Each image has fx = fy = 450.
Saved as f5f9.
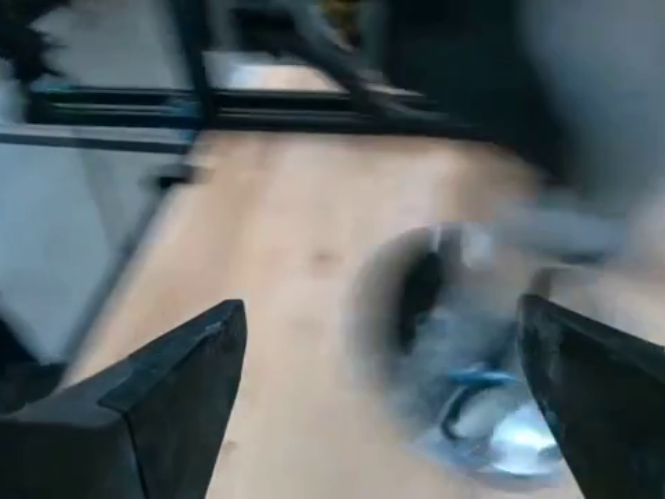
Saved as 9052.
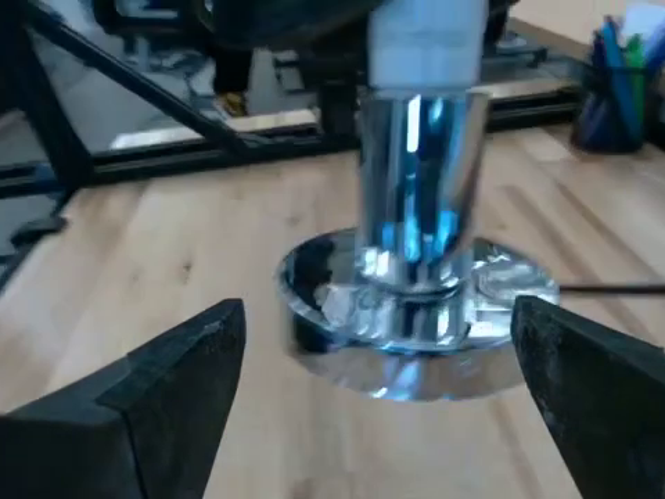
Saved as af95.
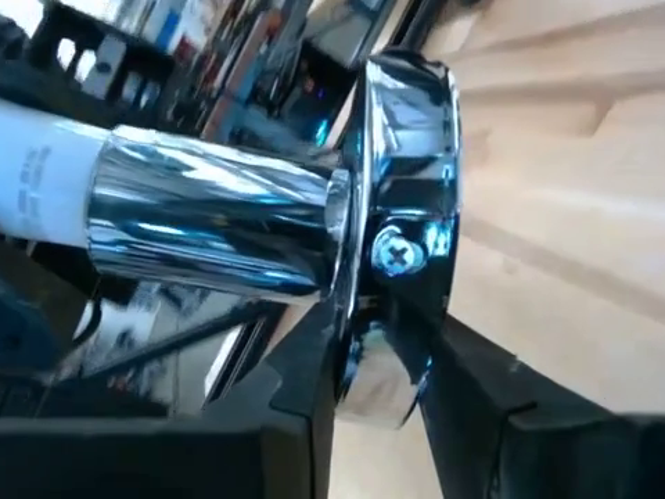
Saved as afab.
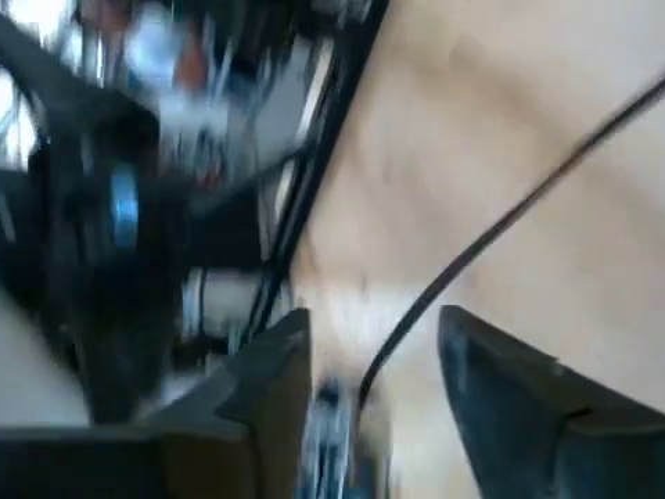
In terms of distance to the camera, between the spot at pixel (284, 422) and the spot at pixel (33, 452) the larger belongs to the spot at pixel (284, 422).
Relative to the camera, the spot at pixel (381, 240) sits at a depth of 17.3 inches.
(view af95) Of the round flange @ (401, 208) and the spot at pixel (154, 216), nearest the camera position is the round flange @ (401, 208).
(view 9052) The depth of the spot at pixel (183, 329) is 3.4 inches.
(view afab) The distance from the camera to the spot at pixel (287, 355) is 2.9 inches.
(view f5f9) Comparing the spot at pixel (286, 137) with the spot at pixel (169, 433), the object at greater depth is the spot at pixel (286, 137).
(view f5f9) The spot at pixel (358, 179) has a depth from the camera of 19.5 inches.
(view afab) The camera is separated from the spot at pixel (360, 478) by 16.3 inches.
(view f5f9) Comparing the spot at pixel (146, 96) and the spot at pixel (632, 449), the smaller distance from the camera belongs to the spot at pixel (632, 449).
